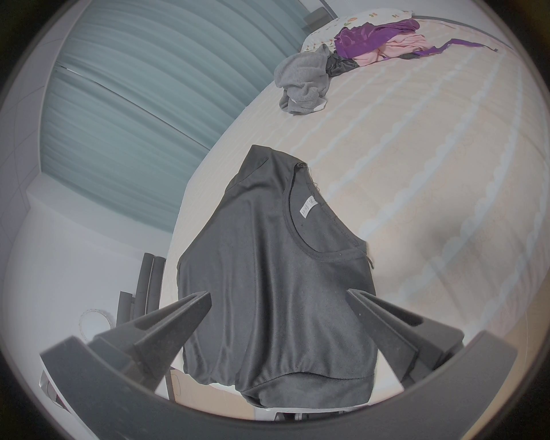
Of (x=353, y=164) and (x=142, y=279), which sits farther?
(x=142, y=279)

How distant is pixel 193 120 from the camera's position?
114.9 cm

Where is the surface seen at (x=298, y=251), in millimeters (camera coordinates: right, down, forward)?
(34, 43, 203)

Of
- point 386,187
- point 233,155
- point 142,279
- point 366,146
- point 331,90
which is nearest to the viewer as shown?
point 386,187

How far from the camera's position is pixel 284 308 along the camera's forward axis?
178 millimetres

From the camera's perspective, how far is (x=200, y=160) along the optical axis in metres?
1.48

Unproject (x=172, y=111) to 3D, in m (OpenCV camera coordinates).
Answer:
(-0.953, -1.011, 1.019)

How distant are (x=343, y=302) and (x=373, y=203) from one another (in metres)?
0.12

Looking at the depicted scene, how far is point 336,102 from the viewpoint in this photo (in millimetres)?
264

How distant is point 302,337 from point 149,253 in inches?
100.23

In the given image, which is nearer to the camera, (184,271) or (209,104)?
(184,271)

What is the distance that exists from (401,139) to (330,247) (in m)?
0.18

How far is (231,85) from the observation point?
1.00 metres

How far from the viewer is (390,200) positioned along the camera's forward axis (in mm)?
142

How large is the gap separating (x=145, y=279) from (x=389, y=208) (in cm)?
253.1

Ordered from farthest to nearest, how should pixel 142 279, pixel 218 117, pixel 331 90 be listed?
pixel 142 279, pixel 218 117, pixel 331 90

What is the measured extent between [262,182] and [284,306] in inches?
9.58

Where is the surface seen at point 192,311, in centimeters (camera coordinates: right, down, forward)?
(-4.5, 5.0, 6.7)

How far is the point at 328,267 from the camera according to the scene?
16.4cm

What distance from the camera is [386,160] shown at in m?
0.16

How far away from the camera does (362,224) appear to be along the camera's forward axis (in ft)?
0.52

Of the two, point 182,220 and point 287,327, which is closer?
point 287,327

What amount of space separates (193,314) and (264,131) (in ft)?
1.71
